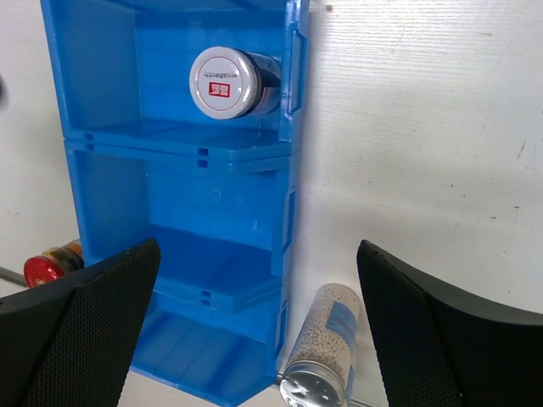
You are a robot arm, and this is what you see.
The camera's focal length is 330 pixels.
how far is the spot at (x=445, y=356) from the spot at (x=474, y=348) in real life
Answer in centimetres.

~1.2 cm

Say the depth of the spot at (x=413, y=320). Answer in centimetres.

It's about 9.0 cm away.

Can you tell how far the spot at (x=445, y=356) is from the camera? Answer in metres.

Close to 0.073 m.

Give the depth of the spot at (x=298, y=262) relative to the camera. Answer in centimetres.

I'd say 42.9 cm.

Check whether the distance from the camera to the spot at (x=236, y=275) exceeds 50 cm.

no

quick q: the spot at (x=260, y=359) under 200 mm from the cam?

no

